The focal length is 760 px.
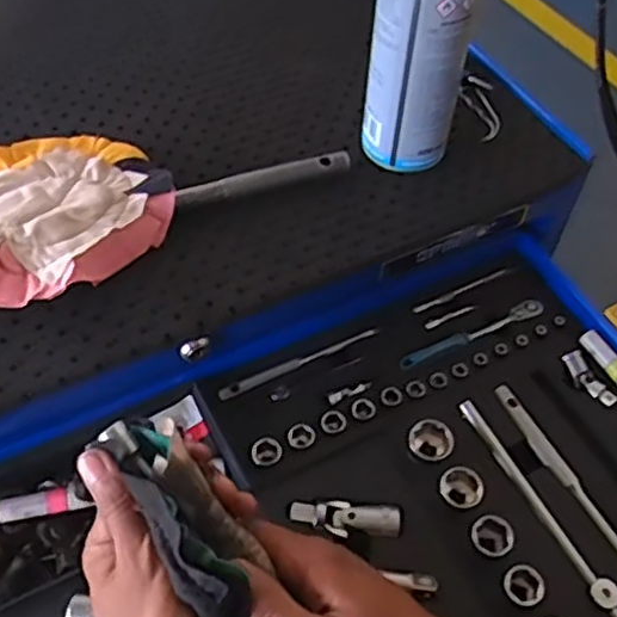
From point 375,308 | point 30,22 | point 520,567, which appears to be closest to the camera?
point 520,567

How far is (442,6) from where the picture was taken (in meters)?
0.445

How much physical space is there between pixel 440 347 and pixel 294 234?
0.143 metres

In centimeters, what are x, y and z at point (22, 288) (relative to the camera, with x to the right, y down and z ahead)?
(-17.5, -1.3, 47.4)

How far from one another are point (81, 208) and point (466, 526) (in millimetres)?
319

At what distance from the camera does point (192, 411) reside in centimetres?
53.9

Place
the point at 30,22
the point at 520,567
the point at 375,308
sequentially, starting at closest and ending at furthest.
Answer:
the point at 520,567, the point at 375,308, the point at 30,22

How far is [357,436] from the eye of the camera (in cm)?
52.3

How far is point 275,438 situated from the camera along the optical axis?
20.29 inches

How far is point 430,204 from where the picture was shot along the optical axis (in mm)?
543

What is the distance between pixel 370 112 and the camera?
0.540 metres

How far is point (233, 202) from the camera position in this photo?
1.745 feet

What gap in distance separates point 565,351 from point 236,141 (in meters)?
0.296

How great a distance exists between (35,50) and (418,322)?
1.258 feet

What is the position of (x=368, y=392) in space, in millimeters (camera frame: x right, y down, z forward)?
(43, 59, 543)

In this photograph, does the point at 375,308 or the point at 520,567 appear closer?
the point at 520,567

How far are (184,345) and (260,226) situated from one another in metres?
0.100

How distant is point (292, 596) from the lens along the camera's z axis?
15.77 inches

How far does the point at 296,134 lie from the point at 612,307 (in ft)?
4.339

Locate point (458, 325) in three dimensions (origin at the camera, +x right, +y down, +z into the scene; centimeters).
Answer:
(11.7, 1.3, 59.4)

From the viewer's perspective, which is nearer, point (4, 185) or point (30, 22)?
point (4, 185)

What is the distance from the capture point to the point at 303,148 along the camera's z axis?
57.3 centimetres

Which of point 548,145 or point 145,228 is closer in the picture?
point 145,228
